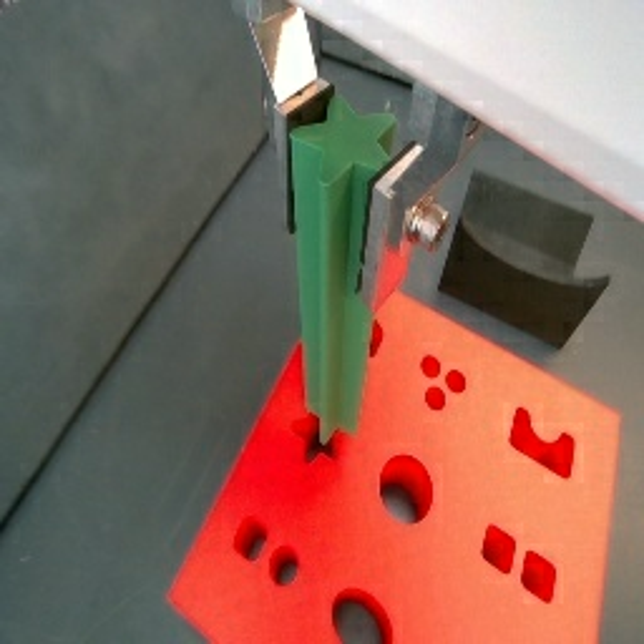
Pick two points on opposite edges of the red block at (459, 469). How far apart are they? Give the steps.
Physical size ≈ 26.0 cm
Edge pixels: (235, 469), (615, 469)
Size in the image = 615 − 235 = 380 px
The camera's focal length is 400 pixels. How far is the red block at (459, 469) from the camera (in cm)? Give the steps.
Distance = focal length × physical size / size in the image = 400 × 26.0 / 380 = 27.4 cm
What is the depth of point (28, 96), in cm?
32.3
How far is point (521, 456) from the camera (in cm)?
27.1
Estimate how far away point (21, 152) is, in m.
0.318
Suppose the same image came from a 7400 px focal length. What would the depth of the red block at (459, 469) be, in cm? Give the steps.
Distance = focal length × physical size / size in the image = 7400 × 26.0 / 380 = 506.3 cm
